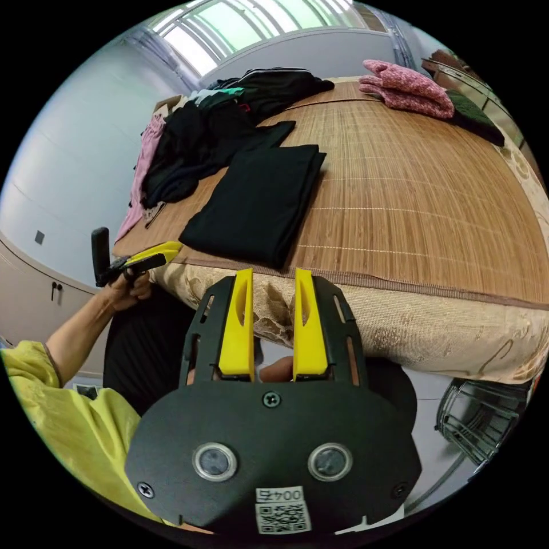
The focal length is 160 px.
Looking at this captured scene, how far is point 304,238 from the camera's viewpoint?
24.2cm

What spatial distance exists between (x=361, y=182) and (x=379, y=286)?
194 mm

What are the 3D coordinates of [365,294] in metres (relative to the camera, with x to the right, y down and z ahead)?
(0.114, 0.018, 0.180)

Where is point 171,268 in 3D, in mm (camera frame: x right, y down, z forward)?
(-273, -29, 373)

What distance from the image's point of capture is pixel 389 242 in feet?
0.594

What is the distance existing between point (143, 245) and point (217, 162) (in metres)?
0.466

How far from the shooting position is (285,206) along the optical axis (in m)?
0.246

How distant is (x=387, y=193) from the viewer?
0.664 ft

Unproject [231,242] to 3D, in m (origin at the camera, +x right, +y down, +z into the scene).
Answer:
(-0.071, -0.062, 0.259)

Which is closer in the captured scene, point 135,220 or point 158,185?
point 158,185

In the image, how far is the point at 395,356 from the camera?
16.4 centimetres

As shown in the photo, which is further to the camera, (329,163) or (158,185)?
(158,185)

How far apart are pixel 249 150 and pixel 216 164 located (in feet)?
0.468

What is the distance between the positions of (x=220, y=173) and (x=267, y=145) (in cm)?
18.7

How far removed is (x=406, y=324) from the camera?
0.482ft

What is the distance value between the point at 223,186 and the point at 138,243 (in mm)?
611

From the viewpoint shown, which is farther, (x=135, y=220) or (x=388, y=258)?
(x=135, y=220)

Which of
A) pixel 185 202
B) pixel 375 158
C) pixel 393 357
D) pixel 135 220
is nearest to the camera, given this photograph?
pixel 393 357

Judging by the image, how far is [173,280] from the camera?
369 mm

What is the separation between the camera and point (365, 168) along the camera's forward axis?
23.7 centimetres

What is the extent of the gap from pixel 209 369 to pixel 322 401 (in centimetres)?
4.7

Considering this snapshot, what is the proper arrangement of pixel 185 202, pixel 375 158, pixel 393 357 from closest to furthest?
pixel 393 357
pixel 375 158
pixel 185 202

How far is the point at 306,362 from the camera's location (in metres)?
0.063
